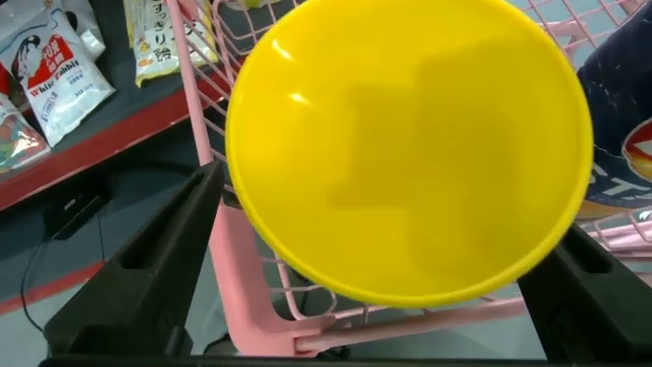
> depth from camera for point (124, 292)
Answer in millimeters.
70 millimeters
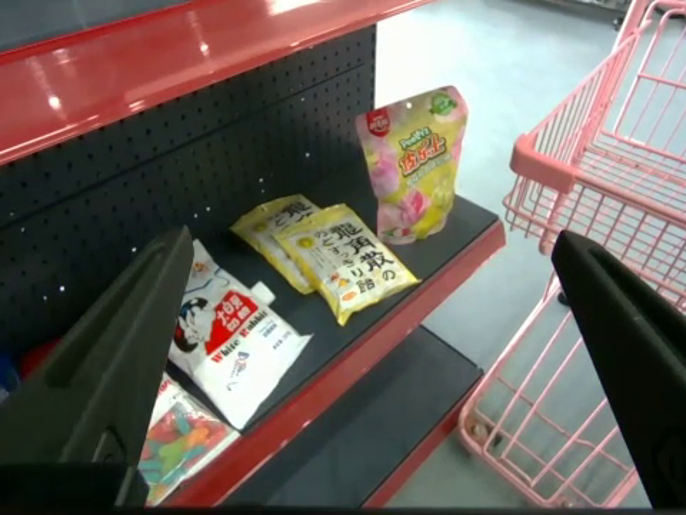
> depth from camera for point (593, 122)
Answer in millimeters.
710 millimeters
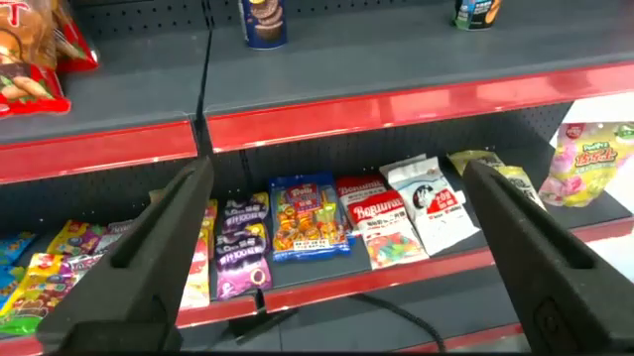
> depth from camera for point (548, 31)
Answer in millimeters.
476 millimeters
